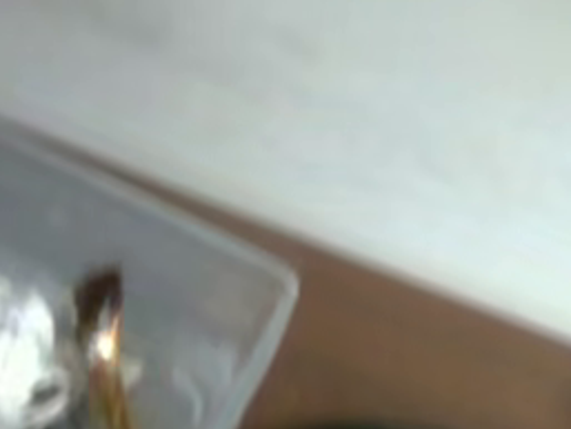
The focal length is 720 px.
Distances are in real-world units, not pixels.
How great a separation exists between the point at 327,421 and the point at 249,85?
282mm

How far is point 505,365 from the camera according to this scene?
648 mm

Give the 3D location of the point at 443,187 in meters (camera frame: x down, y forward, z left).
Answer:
(-0.024, 0.641, -0.143)

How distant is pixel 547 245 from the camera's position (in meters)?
0.65

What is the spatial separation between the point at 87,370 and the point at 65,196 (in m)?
0.11

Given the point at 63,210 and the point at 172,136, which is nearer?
the point at 63,210

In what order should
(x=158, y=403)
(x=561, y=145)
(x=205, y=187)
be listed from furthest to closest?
1. (x=205, y=187)
2. (x=561, y=145)
3. (x=158, y=403)

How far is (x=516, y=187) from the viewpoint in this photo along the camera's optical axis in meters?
0.63

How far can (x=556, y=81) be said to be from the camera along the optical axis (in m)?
0.58

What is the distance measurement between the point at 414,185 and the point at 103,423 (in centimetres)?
34.6

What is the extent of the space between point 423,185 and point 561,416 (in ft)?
0.79

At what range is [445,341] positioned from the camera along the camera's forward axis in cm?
64.9

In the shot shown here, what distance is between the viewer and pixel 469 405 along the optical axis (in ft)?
1.92

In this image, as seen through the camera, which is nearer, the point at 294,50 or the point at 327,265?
the point at 294,50

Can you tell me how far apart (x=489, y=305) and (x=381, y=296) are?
116mm

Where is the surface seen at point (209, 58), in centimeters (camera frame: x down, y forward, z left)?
(-12.9, 62.1, 5.8)

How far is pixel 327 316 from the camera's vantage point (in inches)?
24.33

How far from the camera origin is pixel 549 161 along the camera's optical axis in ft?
2.01

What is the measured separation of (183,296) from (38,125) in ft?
0.91

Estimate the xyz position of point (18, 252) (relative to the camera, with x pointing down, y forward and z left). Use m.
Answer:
(0.023, 0.501, 0.162)

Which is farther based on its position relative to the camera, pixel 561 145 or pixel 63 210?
pixel 561 145

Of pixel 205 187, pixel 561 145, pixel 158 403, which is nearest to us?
pixel 158 403

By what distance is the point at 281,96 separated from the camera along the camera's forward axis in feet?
2.06
